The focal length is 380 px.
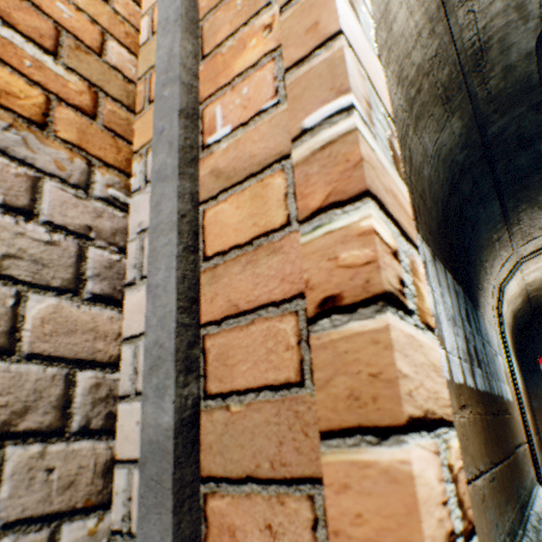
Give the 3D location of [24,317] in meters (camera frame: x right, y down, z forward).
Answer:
(-0.31, 0.06, 0.49)

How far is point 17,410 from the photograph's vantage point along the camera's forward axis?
450 millimetres

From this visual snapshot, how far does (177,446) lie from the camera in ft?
1.42

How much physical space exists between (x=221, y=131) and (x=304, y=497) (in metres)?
0.53

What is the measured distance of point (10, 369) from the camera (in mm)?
460

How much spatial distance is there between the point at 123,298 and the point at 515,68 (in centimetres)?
303

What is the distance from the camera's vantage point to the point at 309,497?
1.18 feet

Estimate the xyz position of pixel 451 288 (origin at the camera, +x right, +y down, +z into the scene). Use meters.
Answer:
(1.27, 0.14, 2.65)

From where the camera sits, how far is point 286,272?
464 mm

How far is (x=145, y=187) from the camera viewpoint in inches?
26.8

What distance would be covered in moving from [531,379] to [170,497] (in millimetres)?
9117

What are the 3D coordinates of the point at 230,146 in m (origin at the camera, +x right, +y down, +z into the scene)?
(-0.06, -0.18, 0.60)

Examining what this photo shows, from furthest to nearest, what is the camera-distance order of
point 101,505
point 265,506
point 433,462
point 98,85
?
1. point 98,85
2. point 101,505
3. point 265,506
4. point 433,462

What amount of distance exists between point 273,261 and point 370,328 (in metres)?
0.17

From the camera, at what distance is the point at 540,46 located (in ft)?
7.97

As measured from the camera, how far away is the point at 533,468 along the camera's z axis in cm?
429

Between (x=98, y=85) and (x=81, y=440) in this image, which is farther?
(x=98, y=85)

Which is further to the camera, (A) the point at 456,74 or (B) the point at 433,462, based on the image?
(A) the point at 456,74

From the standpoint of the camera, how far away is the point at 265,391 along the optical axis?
43cm

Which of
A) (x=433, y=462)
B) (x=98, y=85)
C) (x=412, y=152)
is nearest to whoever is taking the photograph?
(x=433, y=462)

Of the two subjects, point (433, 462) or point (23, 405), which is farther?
point (23, 405)

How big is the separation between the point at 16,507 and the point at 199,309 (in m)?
0.31

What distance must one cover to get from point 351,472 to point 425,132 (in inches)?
102
